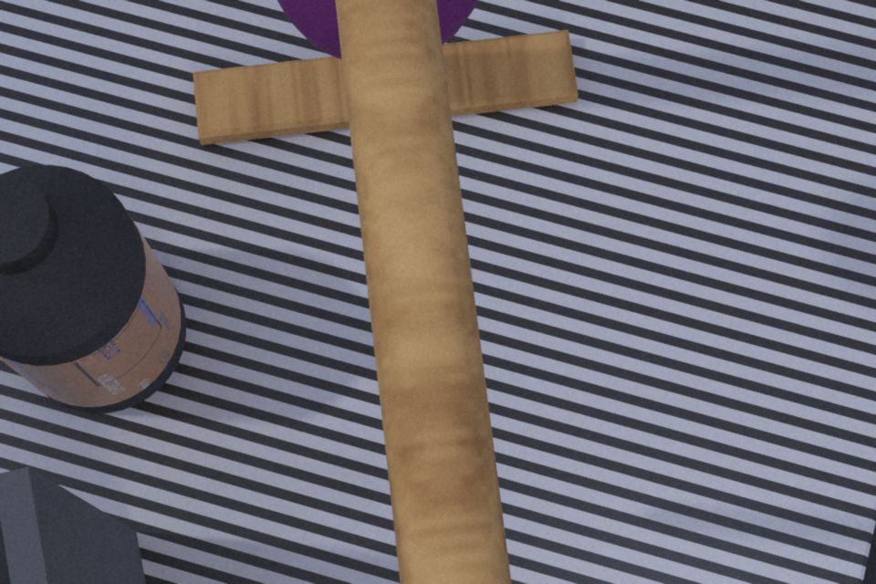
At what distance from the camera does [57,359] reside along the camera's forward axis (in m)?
0.554

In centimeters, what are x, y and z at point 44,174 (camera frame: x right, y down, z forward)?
(-13.6, -4.0, 55.2)

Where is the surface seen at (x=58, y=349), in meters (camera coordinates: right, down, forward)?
(-0.129, 0.020, 0.546)

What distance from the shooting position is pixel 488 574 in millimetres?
303

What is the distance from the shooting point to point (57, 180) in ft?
1.803

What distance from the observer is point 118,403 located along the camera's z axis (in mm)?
638

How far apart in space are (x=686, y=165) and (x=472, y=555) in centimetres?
39.9

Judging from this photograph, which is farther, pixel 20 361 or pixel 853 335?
pixel 853 335

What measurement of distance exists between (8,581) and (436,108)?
1.191 ft

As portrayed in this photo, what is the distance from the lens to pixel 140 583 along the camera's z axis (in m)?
0.621

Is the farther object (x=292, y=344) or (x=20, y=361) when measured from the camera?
(x=292, y=344)

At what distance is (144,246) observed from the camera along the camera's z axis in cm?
57.4

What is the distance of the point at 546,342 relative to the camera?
0.656 m

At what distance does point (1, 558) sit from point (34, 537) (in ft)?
0.326

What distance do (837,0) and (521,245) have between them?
0.177 m

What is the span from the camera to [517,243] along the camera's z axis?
667 mm

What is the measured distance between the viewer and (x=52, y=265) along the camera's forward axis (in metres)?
0.526

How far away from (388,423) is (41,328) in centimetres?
25.7

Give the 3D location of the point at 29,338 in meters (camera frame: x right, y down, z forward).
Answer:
(-0.138, 0.016, 0.541)

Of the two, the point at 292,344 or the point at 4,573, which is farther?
the point at 292,344

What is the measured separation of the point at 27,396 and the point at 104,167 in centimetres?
10.2
